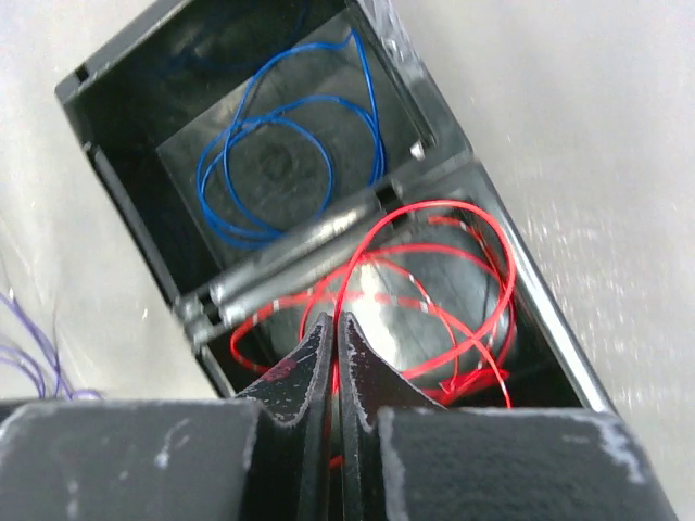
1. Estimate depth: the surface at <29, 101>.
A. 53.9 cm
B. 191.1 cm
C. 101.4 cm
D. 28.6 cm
D
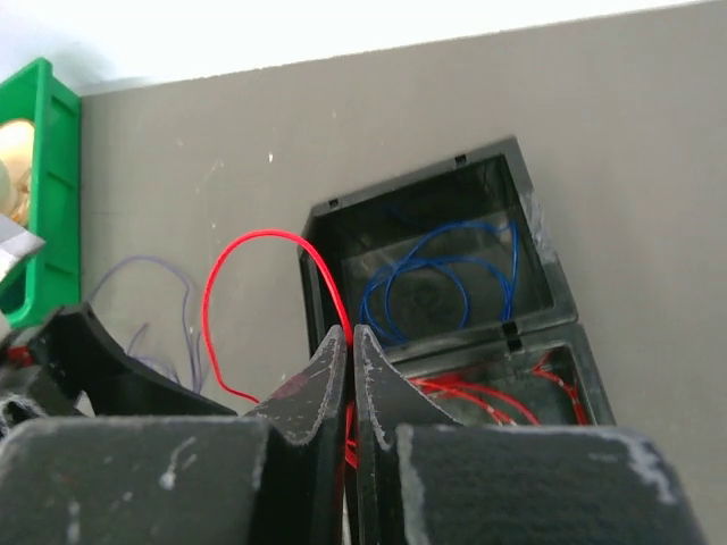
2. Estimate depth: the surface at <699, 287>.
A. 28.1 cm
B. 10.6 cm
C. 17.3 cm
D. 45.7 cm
A
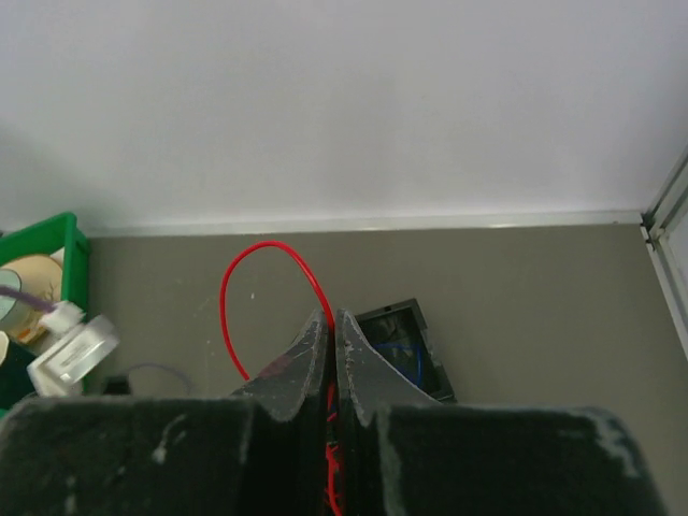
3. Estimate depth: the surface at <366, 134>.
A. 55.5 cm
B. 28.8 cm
A
